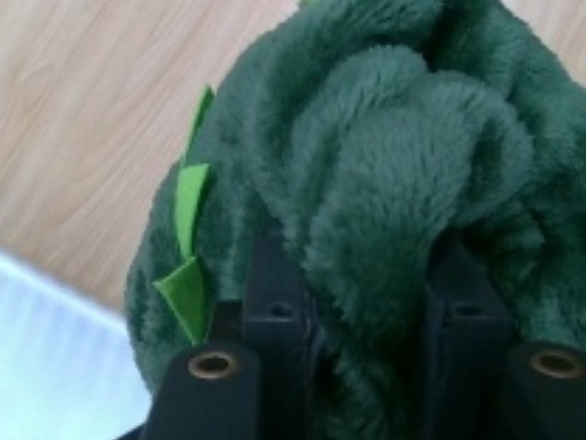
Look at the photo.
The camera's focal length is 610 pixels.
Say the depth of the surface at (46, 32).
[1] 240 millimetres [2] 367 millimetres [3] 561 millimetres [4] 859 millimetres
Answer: [2] 367 millimetres
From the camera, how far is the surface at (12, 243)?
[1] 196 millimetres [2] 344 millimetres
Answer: [2] 344 millimetres
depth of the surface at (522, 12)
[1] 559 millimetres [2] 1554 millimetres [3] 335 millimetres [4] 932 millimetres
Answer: [3] 335 millimetres
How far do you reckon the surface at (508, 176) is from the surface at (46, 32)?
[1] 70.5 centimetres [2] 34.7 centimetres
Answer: [2] 34.7 centimetres
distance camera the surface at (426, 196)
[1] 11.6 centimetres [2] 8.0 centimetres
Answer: [2] 8.0 centimetres
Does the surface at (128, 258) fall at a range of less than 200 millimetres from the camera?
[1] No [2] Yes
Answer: [1] No
